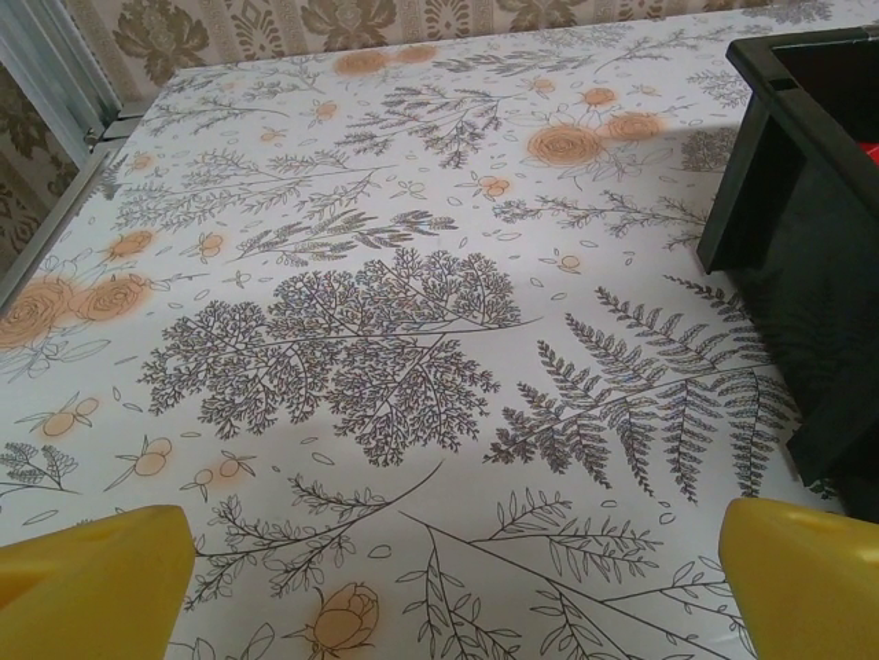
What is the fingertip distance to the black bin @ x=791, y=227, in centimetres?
Roughly 15.1 centimetres.
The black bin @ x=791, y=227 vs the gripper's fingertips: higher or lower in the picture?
Higher.
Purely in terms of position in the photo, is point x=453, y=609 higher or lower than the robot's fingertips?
Lower.
